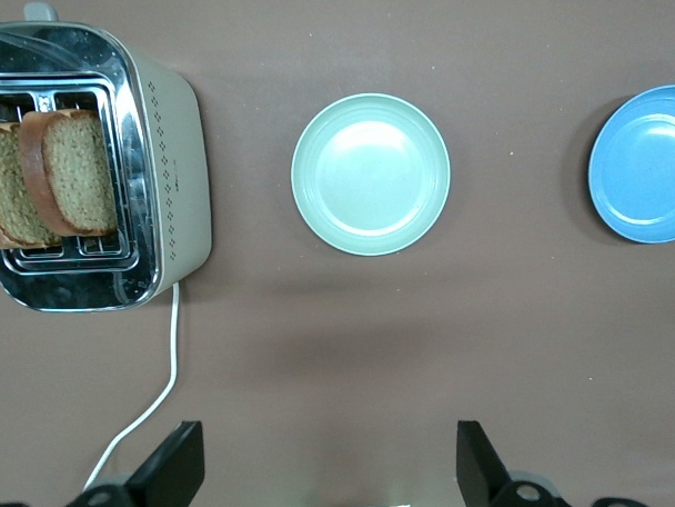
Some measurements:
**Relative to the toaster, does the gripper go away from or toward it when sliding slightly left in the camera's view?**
Toward.

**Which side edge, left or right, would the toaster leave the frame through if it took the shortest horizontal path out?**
Left.

